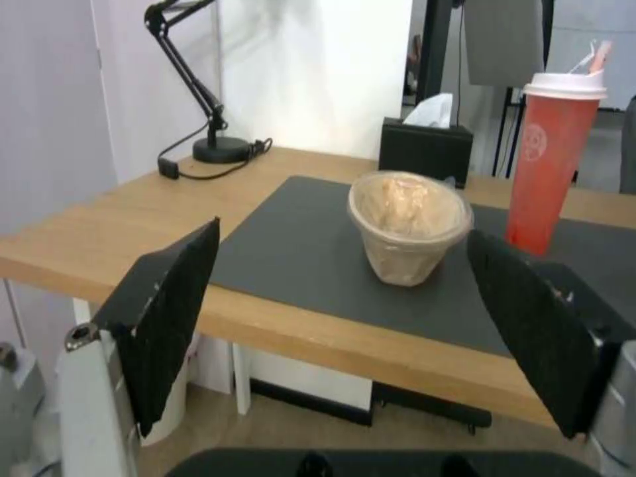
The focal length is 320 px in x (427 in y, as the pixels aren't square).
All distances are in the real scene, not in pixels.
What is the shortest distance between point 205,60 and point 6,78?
0.450 m

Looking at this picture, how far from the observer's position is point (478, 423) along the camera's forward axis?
122.1 centimetres

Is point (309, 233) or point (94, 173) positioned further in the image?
point (94, 173)

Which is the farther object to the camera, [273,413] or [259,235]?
[273,413]

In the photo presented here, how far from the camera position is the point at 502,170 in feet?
9.135

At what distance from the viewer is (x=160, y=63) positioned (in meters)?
0.956

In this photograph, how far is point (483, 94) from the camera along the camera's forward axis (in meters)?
2.715

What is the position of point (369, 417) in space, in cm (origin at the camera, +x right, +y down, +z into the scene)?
(19.2, 50.1, 119.4)

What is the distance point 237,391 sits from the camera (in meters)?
1.190

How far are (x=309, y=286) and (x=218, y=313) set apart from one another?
0.337ft

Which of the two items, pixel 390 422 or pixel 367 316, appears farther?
pixel 390 422

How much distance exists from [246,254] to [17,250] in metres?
0.302

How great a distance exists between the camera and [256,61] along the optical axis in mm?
923

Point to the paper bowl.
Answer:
(407,225)

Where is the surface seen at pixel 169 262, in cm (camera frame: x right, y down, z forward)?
(-4.4, 0.5, 9.4)

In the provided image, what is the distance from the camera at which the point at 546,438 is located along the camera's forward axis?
3.941 ft

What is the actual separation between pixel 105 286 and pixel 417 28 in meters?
2.862

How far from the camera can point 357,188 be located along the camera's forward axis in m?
0.432
